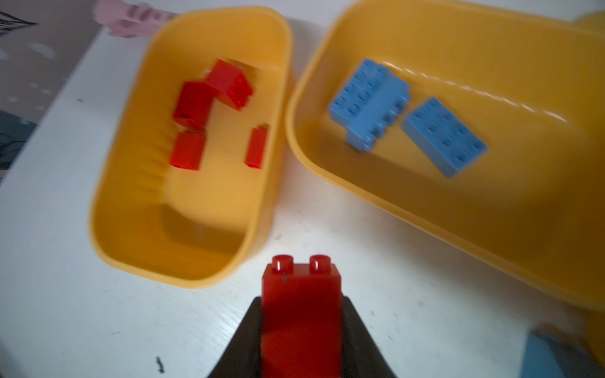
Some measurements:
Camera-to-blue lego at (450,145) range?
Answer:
0.179 m
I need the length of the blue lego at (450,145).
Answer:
0.062 m
